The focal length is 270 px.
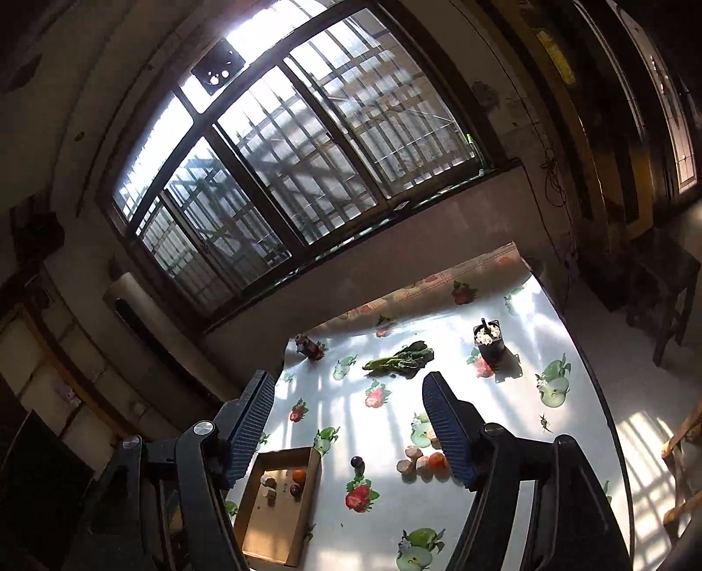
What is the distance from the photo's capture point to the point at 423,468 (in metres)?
0.395

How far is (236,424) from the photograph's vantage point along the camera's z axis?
82 mm

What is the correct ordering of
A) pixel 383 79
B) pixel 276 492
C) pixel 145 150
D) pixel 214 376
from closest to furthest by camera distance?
pixel 276 492
pixel 383 79
pixel 145 150
pixel 214 376

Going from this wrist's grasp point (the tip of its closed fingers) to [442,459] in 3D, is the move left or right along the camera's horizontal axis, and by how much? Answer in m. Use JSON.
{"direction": "right", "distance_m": 0.160}

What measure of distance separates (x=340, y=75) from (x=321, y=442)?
1.564 metres

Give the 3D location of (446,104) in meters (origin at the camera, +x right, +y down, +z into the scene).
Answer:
(0.497, -0.991, 1.008)

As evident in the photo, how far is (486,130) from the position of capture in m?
0.963

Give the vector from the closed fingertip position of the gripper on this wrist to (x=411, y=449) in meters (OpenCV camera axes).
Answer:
(0.115, 0.226, 0.297)

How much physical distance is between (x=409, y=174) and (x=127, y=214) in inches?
91.38

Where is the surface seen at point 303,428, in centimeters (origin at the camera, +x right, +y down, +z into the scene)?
(-11.9, 34.3, 67.5)

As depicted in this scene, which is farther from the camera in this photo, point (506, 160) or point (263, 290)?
point (263, 290)

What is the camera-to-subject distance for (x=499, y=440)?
0.069m

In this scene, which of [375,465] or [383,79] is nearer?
[375,465]

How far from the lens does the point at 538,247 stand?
1.211 metres

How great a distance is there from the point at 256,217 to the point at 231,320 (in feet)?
2.641

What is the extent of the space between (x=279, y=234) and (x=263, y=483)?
141.9 cm

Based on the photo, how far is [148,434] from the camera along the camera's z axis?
61.15 inches

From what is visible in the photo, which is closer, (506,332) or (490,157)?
(506,332)

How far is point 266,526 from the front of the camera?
443 mm

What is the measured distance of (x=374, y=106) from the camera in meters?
1.097

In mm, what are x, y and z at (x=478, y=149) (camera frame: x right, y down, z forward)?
(657, -765, 1064)

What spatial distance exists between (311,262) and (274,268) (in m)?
0.350

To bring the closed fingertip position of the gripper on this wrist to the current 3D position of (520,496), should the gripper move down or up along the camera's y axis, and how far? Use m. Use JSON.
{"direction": "down", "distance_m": 0.251}

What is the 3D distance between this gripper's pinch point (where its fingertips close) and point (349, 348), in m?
0.734

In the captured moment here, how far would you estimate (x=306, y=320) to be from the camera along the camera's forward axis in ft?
5.777

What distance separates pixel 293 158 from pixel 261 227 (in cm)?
49.8

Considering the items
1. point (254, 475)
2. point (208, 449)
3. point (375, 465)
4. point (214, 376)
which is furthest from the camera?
point (214, 376)
